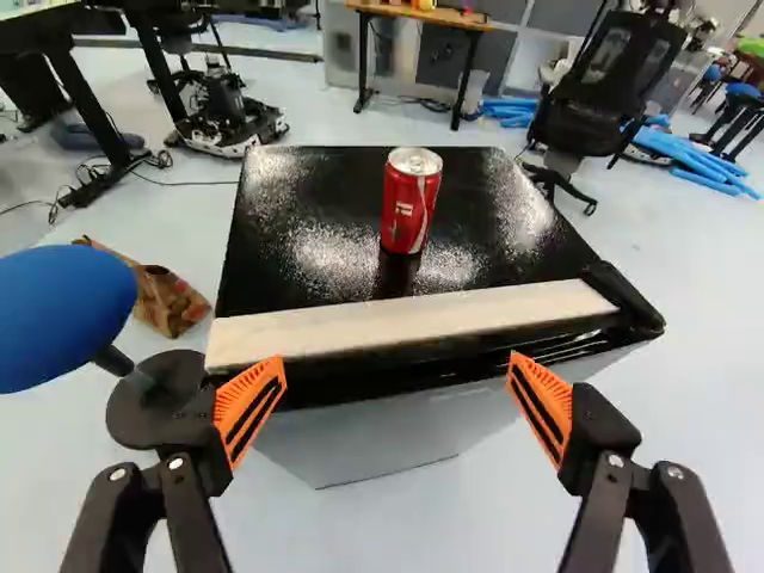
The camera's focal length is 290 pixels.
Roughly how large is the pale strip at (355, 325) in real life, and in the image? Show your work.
Actual span ~ 41.8 cm
Endpoints: (208, 345), (597, 293)
Apparent span = sqrt((597 - 208)**2 + (345 - 293)**2) = 392 px
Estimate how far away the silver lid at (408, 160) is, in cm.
29.0
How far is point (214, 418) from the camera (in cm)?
12.1
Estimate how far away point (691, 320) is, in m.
1.425
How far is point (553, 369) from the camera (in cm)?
31.5
